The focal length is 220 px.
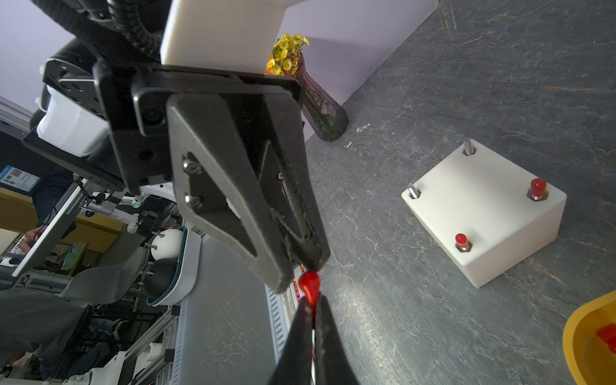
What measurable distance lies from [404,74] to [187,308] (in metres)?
0.913

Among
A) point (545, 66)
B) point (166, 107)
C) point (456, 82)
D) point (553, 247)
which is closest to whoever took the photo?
point (166, 107)

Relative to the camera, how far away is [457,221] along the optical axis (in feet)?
0.786

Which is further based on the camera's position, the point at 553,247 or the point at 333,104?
the point at 333,104

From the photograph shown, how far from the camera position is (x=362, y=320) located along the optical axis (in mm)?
365

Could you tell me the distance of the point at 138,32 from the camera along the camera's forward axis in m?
0.103

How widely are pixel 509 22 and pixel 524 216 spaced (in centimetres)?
46.1

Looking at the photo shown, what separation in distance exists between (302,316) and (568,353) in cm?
26.1

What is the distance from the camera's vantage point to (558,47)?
35.4 cm

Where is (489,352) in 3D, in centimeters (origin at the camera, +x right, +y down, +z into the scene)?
(21.4, 17.6, 25.9)

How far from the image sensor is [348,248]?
0.440 meters

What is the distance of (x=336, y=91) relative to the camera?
0.689 metres

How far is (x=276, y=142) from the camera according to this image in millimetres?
113

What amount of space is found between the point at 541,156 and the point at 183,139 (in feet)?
1.452

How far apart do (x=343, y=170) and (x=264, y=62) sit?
17.07 inches

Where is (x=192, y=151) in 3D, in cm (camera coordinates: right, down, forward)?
(-4.9, -1.6, 9.3)

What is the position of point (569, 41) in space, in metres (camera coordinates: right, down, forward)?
(0.434, -0.233, 0.348)

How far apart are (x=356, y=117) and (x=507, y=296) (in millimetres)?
475

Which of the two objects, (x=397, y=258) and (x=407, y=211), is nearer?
(x=397, y=258)

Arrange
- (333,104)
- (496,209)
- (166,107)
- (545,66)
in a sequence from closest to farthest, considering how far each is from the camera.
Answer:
(166,107)
(496,209)
(545,66)
(333,104)

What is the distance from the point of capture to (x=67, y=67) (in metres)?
0.131

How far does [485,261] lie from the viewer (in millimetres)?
232
